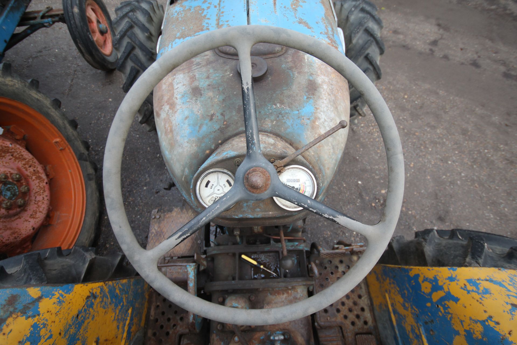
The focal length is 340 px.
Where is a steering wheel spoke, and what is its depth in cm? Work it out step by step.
Location: (248, 102)
Endpoints: (244, 44), (253, 156)
Size in the image = √((253 - 244)² + (156 - 44)²) = 112 px
Real size ≈ 17.9 cm
Distance from the camera = focal length · real size / size in the image = 340 · 17.9 / 112 = 54.3 cm
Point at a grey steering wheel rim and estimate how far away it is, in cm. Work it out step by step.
Location: (152, 255)
Endpoints: (103, 168), (402, 178)
Size in the image = √((402 - 103)² + (178 - 168)²) = 299 px
Real size ≈ 48.2 cm
Distance from the camera = focal length · real size / size in the image = 340 · 48.2 / 299 = 54.8 cm
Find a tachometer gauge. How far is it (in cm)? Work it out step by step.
Location: (297, 184)
Endpoints: (286, 209), (304, 167)
Size in the image = √((304 - 286)² + (209 - 167)²) = 46 px
Real size ≈ 8.1 cm
Distance from the camera = focal length · real size / size in the image = 340 · 8.1 / 46 = 59.9 cm
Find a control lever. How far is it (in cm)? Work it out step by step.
Location: (308, 146)
Endpoints: (274, 168), (346, 121)
Size in the image = √((346 - 274)² + (168 - 121)²) = 86 px
Real size ≈ 14.0 cm
Distance from the camera = focal length · real size / size in the image = 340 · 14.0 / 86 = 55.3 cm
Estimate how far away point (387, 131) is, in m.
0.559
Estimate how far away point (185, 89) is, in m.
0.757
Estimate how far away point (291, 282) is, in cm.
75.4
